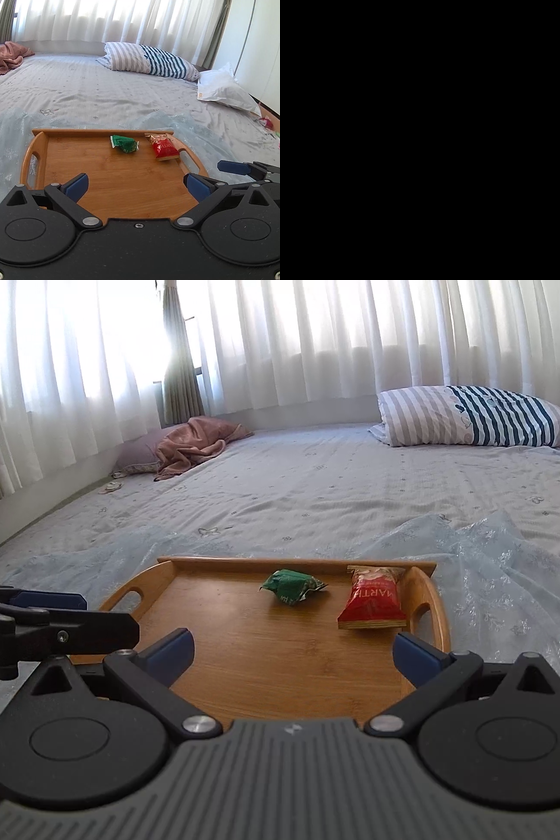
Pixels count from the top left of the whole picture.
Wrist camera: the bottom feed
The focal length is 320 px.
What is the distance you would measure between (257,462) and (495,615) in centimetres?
89.3

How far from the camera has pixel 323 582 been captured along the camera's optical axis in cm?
36.7

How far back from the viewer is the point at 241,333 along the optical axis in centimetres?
141.1

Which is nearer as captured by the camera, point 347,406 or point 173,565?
point 173,565

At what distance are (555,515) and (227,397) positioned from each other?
1.67 metres

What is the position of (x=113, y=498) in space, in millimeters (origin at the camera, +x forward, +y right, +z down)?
(966, -561, -203)

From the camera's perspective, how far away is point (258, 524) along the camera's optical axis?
571 mm

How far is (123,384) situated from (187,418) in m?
0.43

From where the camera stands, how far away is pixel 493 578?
30.9 cm

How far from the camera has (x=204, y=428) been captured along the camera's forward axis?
4.626 feet

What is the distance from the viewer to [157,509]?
2.478ft

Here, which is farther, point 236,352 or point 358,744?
point 236,352

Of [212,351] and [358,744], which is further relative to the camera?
[212,351]

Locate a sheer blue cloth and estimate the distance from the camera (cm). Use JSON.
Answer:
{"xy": [513, 582], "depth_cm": 28.9}

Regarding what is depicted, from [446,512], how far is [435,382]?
1.18 metres

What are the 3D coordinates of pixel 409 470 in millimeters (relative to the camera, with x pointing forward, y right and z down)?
(758, 330, -231)

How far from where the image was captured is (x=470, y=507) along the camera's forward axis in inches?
20.30

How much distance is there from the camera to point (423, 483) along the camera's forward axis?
668mm
